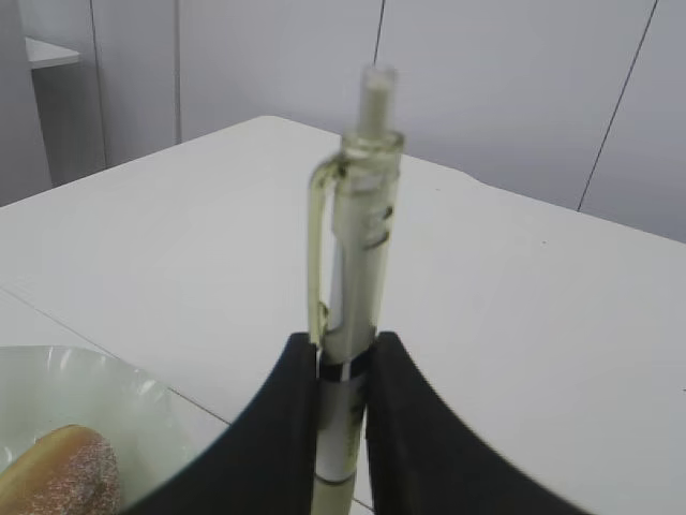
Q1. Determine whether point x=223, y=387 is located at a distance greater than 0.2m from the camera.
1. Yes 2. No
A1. 1.

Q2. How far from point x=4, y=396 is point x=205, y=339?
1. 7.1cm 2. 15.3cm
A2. 2.

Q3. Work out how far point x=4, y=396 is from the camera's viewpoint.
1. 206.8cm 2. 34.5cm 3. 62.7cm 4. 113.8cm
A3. 2.

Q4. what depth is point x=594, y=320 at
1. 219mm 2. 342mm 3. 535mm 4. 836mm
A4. 3.

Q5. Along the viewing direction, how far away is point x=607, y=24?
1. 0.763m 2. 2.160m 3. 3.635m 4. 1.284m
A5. 1.

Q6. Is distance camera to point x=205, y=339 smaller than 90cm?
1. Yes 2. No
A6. 1.

